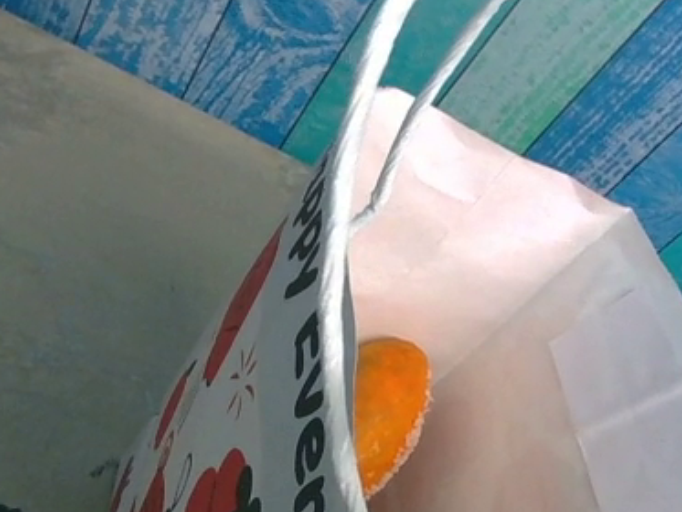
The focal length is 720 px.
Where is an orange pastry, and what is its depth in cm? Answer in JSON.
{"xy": [392, 399], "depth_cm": 29.2}
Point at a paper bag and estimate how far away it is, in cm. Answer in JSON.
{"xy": [562, 472], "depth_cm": 24.4}
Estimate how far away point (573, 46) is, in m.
0.577
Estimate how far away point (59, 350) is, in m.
0.400
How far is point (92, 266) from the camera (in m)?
0.447
